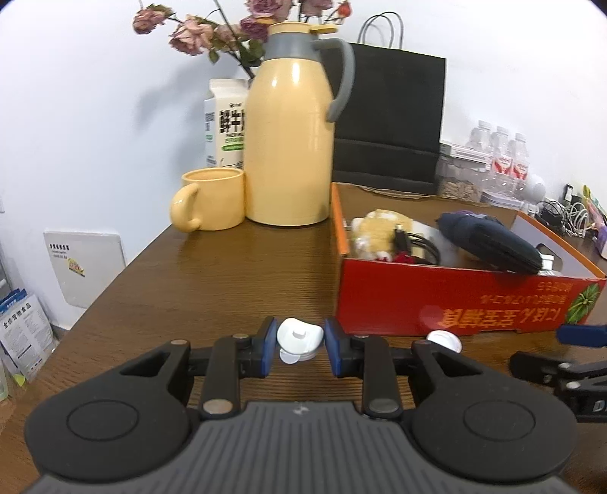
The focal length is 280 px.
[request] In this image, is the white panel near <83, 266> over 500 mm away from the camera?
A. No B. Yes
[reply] B. Yes
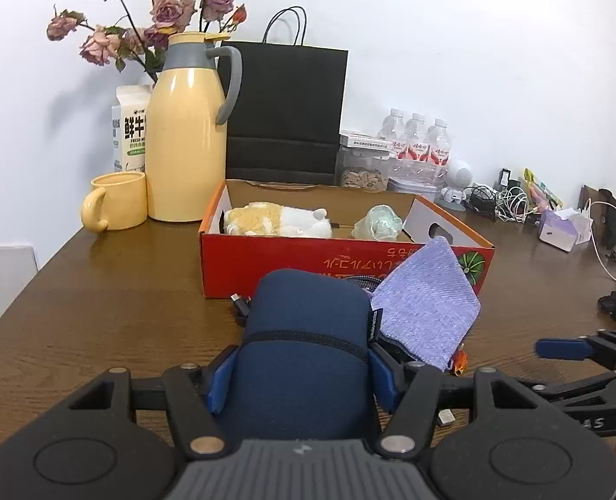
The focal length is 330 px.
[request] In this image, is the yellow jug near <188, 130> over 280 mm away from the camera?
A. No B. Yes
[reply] B. Yes
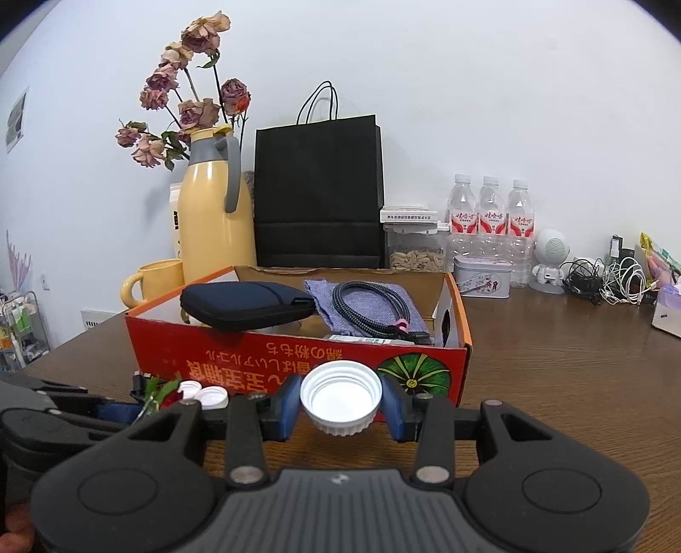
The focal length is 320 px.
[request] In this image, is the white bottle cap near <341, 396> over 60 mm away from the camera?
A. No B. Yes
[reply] B. Yes
